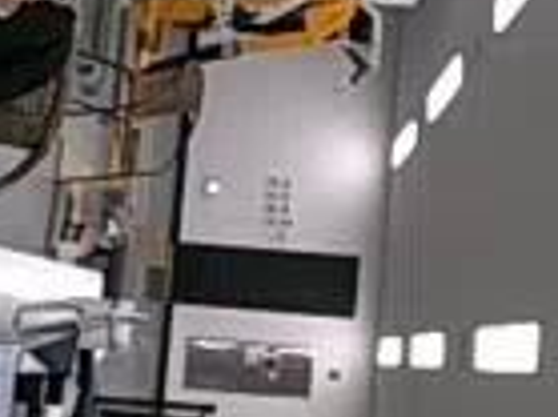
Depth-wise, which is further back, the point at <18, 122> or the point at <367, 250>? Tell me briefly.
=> Probably the point at <367, 250>.
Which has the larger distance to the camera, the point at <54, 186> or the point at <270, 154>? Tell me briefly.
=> The point at <270, 154>.
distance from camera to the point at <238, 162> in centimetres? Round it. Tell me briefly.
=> 829 cm.
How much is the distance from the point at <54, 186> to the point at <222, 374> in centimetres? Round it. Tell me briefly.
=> Roughly 388 cm in a straight line.
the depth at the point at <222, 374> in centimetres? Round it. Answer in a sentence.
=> Its depth is about 812 cm.
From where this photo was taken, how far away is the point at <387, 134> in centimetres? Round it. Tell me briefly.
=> Estimated at 839 cm.
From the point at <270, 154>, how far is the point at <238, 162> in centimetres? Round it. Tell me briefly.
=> approx 31 cm
